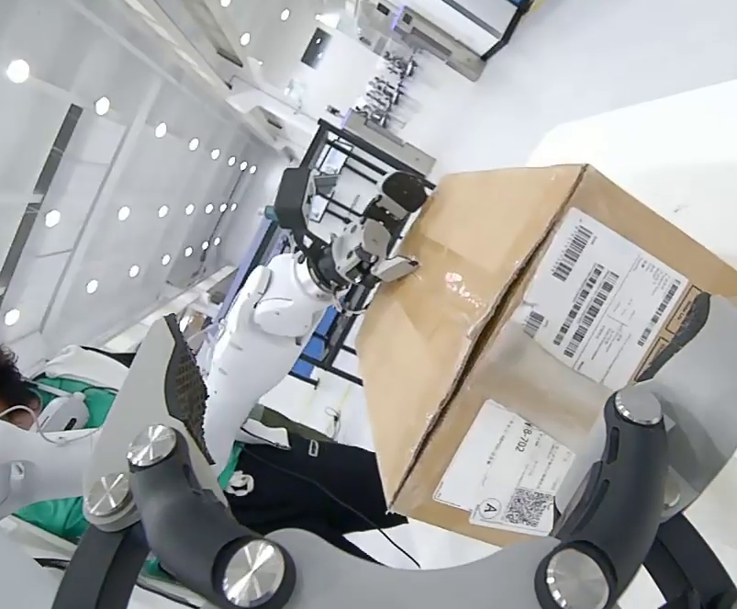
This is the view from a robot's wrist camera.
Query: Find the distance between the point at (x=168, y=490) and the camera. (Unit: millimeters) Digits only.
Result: 77
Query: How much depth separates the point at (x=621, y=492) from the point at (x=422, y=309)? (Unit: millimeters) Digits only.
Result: 317
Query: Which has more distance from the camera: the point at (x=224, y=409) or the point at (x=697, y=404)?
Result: point at (x=224, y=409)
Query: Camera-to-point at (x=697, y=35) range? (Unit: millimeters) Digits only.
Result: 1385
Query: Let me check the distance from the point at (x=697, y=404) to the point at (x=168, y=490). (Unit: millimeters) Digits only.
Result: 92
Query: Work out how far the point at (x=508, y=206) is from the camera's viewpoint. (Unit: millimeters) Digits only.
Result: 301
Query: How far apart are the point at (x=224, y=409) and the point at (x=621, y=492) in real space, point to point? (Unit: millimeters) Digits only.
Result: 640
